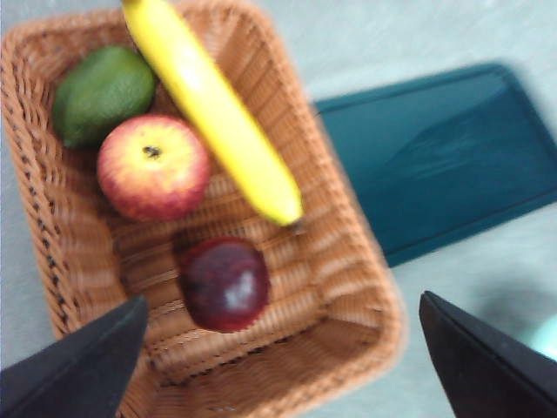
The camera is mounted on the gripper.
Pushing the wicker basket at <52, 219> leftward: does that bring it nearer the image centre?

no

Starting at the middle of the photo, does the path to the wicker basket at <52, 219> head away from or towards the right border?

away from

